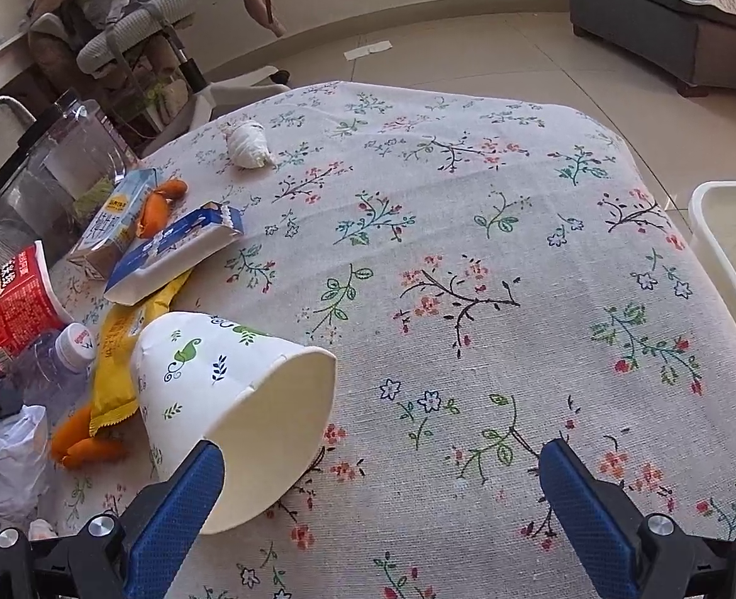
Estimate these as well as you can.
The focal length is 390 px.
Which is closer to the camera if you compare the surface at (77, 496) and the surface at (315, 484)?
the surface at (315, 484)
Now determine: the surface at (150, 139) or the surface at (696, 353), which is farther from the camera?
the surface at (150, 139)
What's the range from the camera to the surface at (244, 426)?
0.117 m
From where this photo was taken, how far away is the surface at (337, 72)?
1.124 m
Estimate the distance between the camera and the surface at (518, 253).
0.170 m
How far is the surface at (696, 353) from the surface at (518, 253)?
0.093 m
